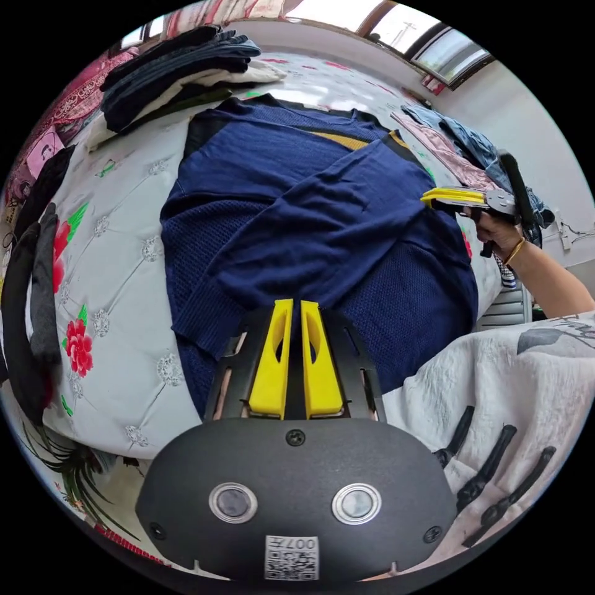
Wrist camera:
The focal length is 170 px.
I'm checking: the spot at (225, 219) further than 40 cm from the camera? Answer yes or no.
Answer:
No.
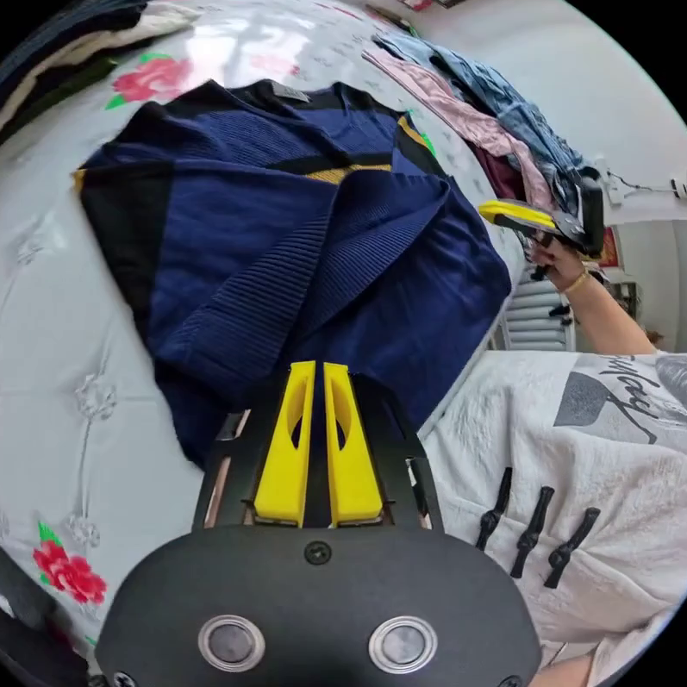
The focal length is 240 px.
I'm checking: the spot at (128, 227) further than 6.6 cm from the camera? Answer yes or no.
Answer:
Yes.
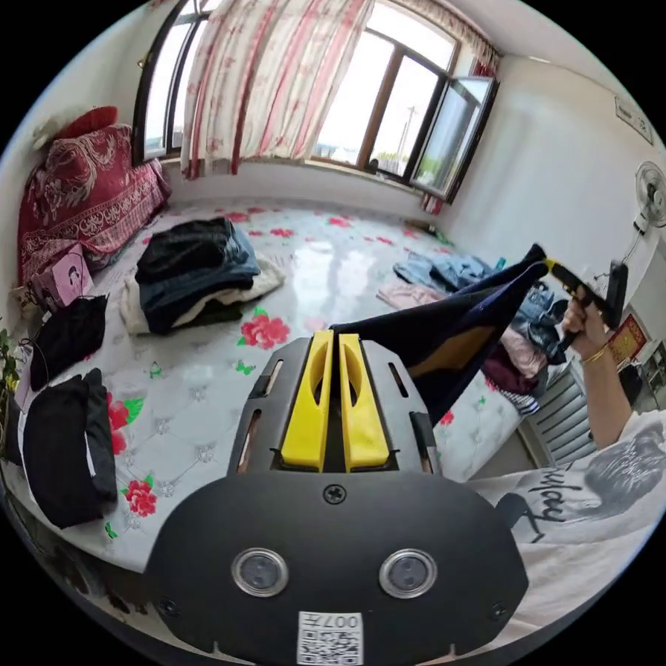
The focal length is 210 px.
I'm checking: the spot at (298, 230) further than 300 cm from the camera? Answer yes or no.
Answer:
No.
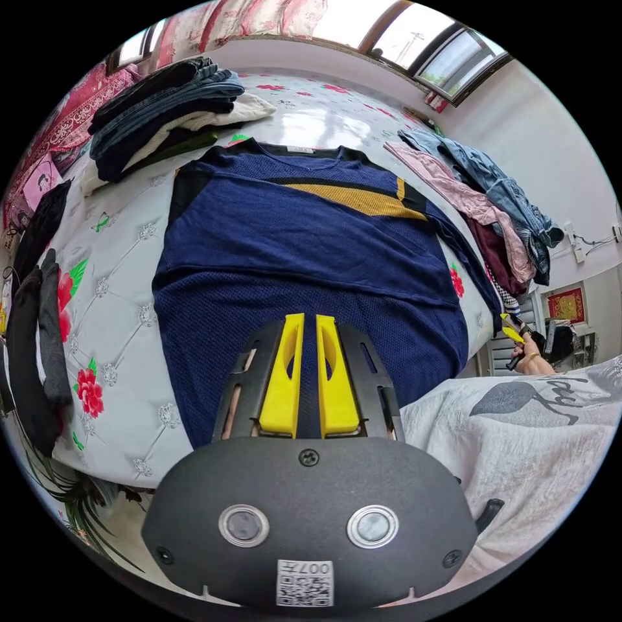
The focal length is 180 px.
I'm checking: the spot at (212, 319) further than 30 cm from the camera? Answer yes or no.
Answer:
No.
